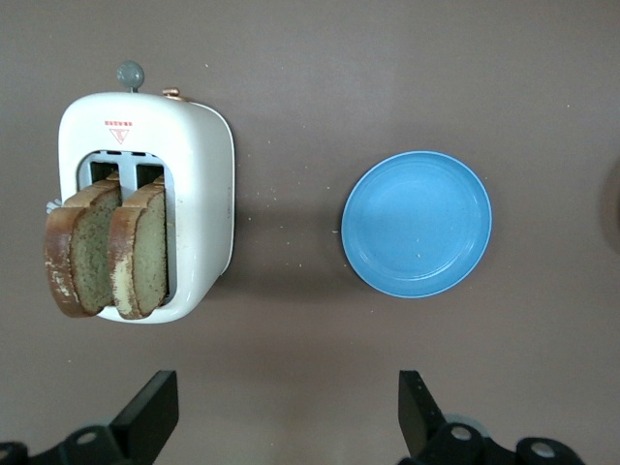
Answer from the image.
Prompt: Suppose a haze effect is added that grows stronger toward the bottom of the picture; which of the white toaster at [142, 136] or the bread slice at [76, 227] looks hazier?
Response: the bread slice

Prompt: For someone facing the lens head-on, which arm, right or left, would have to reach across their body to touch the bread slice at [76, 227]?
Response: left

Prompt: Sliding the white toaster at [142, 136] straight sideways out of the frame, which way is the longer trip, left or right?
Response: right

